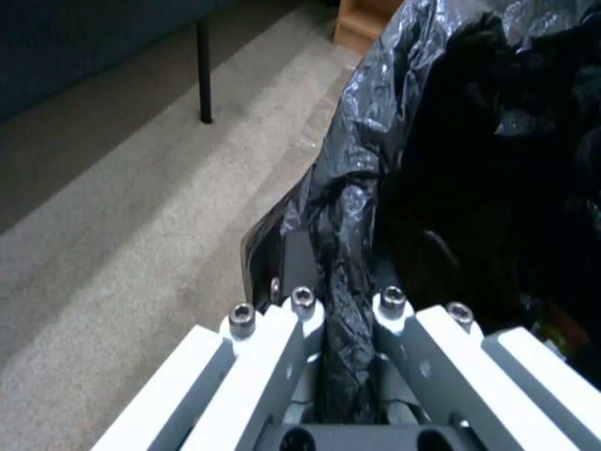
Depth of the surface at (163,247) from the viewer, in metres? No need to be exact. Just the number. 0.50
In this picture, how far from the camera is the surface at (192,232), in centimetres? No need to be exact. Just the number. 53
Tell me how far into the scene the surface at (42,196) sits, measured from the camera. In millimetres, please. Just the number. 509
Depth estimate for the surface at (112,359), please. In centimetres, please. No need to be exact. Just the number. 39
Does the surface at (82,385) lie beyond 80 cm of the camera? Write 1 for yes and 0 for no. 0
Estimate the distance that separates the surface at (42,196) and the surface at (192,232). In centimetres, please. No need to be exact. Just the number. 25
